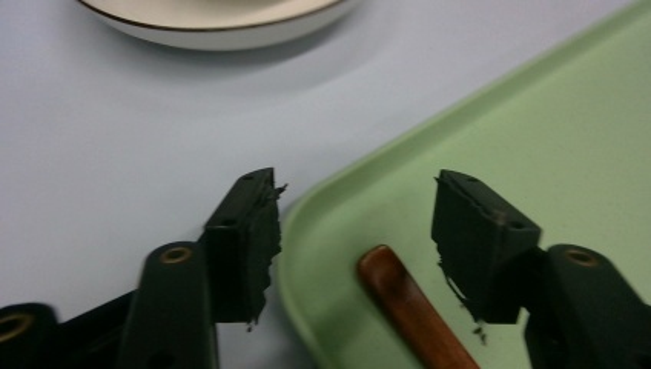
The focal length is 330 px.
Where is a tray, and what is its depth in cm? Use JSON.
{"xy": [553, 122], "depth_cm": 16.2}
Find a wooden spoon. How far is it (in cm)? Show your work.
Location: (412, 306)
Opposite edges: (396, 330), (430, 304)
Span in the image = sqrt((430 - 396)^2 + (330 - 304)^2) = 43 px
Actual span: about 1.5 cm
Depth = focal length * actual span / span in the image = 330 * 1.5 / 43 = 11.5 cm
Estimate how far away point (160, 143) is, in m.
0.151
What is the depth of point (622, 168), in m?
0.151
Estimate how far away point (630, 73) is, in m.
0.183
